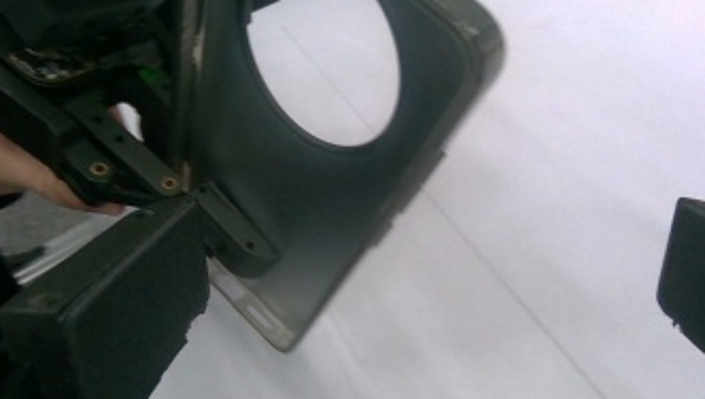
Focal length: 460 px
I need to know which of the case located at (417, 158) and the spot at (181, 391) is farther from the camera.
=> The spot at (181, 391) is the farther one.
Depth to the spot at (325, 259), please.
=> Estimated at 0.157 metres.
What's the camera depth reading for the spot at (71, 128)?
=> 0.165 metres.
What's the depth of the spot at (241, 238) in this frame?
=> 0.171 metres.
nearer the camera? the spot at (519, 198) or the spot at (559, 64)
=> The spot at (519, 198) is the nearer one.
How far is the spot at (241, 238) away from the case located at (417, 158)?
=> 0.084 metres
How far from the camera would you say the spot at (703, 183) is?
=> The camera is 0.241 metres from the spot at (703, 183).
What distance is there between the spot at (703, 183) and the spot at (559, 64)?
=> It's about 0.130 metres.
